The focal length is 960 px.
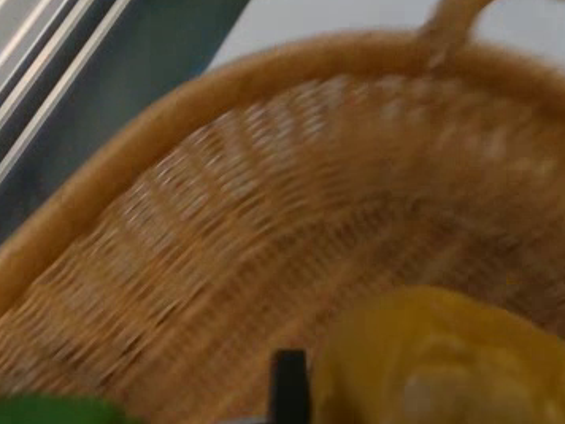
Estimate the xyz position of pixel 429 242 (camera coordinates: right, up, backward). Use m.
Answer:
(0.066, -0.014, -0.432)

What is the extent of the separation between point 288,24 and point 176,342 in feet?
0.708

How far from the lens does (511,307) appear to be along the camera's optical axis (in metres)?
0.406

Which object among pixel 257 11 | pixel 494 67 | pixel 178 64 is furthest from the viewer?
pixel 178 64

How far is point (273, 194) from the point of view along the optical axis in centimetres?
44.3

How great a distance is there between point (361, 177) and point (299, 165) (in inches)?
1.15

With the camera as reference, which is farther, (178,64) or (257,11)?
(178,64)

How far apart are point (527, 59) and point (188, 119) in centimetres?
14.4

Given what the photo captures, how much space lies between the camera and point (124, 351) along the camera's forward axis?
16.49 inches

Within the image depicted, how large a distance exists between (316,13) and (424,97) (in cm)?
15.0

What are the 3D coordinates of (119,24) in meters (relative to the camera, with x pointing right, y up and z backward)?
(-0.101, 0.116, -0.594)

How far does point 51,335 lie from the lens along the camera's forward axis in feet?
1.328

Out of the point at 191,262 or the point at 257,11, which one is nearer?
the point at 191,262

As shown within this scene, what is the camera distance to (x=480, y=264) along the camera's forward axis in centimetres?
42.1

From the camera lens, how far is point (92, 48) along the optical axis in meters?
0.574

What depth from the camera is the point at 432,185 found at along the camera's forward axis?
0.437 metres

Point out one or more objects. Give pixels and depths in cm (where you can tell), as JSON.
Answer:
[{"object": "wicker basket", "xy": [269, 218], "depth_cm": 44.4}, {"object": "yellow pepper", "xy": [453, 416]}]

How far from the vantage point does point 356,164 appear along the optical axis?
443 mm
